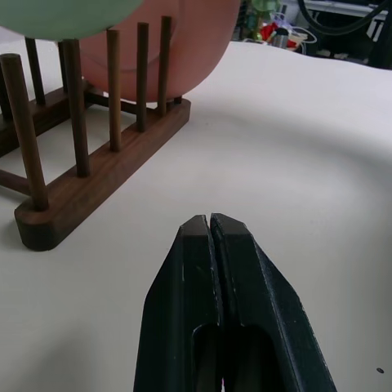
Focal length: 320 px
The spot at (195, 296) to the rack at (93, 184), how far (millimeters)? Roughly is fine. Digits only. Answer: 152
The spot at (228, 269) to the spot at (343, 197), how far (millimeters)? Roughly is fine. Digits only. Answer: 208
The spot at (199, 178) to the spot at (74, 74), how far (millimeters)? Roughly is fine. Digits only. Answer: 118
The spot at (226, 26) to the spot at (80, 246), how far (millimeters)? Roughly is fine. Digits only. Answer: 206
Compute the depth of the rack at (93, 184) in camera coordinates. Answer in millimeters. Roughly is fine. Digits only. Answer: 199
What depth does the camera see the spot at (195, 296) at (millimeters)? Roughly is fine. Digits only. Answer: 64
How far does the spot at (343, 197) lie from the point of view of this shot (millimeters)? Roughly is fine. Digits only. Answer: 250
In this picture, how far from the camera is the spot at (199, 178) (millimeters)? Roughly is fine. Digits only. Answer: 249
